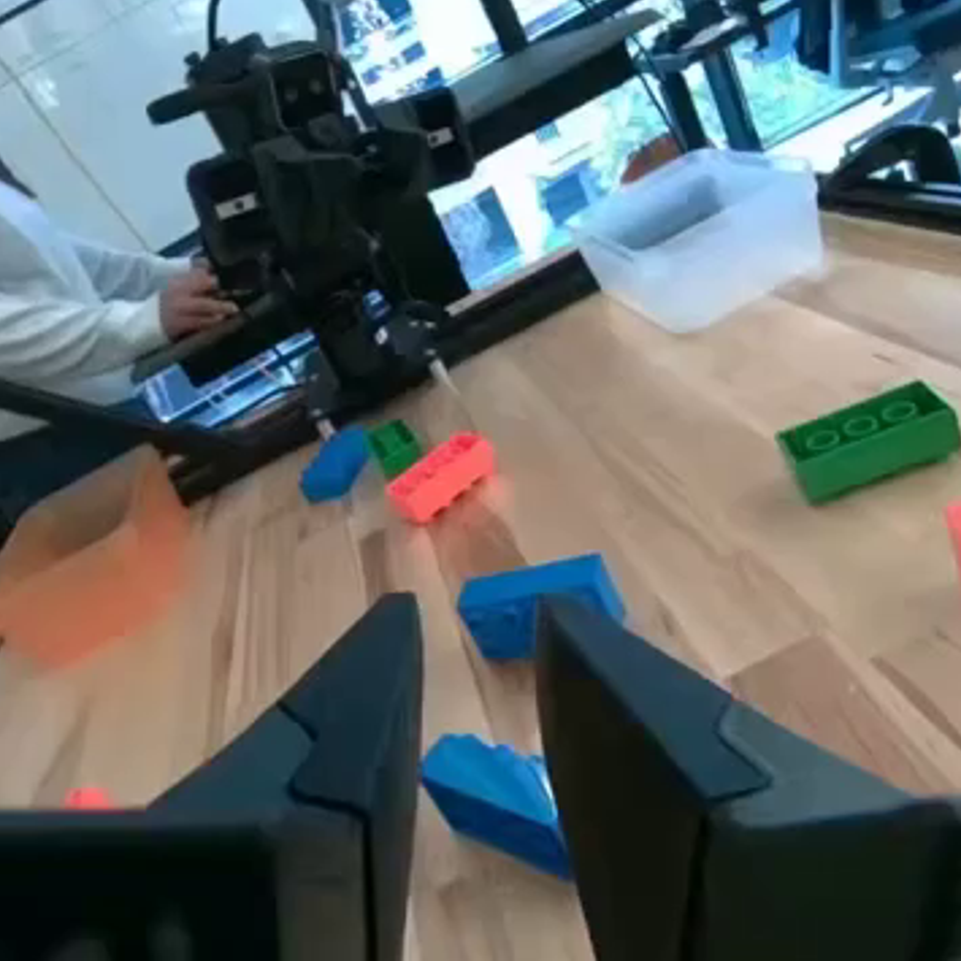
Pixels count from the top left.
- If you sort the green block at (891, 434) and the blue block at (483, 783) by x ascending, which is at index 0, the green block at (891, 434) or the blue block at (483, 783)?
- the blue block
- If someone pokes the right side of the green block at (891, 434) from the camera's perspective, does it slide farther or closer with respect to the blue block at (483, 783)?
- closer
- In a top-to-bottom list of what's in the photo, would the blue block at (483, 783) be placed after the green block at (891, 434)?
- yes
